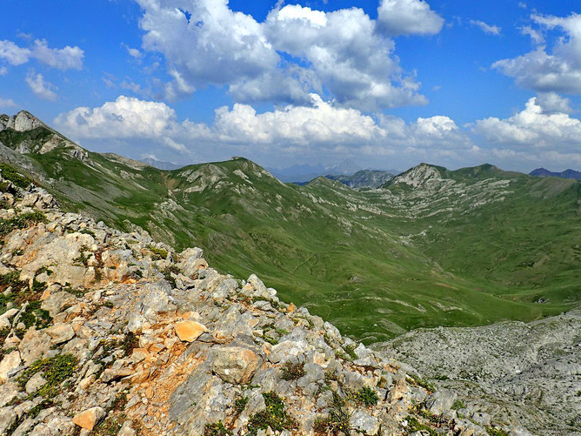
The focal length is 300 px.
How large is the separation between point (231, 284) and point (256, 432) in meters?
13.4

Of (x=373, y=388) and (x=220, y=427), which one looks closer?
(x=220, y=427)

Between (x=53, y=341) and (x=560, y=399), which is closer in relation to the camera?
(x=53, y=341)

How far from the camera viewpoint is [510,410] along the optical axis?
40.8 meters

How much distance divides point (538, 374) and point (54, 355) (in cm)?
8345

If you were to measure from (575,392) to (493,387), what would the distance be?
1151 cm

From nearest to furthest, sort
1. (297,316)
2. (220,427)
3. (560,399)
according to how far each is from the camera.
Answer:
(220,427)
(297,316)
(560,399)

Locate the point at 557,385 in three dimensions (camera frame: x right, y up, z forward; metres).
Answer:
(46.10, -29.17, 53.50)

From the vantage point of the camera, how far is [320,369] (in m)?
17.6

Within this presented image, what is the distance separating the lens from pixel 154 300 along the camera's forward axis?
1966cm

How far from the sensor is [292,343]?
18.8 metres

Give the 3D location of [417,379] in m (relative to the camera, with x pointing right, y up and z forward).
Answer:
(9.69, -12.39, 23.26)

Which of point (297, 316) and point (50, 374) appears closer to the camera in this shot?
point (50, 374)

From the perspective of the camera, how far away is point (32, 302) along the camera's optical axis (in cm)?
2008

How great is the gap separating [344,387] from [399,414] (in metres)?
3.25

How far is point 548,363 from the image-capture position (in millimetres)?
67598

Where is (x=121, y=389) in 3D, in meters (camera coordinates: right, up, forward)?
(-8.62, -8.73, 15.00)

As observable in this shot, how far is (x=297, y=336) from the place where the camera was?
20.3 meters

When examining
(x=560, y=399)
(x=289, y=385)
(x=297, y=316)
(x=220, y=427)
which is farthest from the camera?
(x=560, y=399)

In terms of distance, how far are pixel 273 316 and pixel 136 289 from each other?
1052 centimetres

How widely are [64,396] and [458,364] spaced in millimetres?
83578

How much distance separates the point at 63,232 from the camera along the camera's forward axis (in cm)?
2625

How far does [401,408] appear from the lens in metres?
17.6
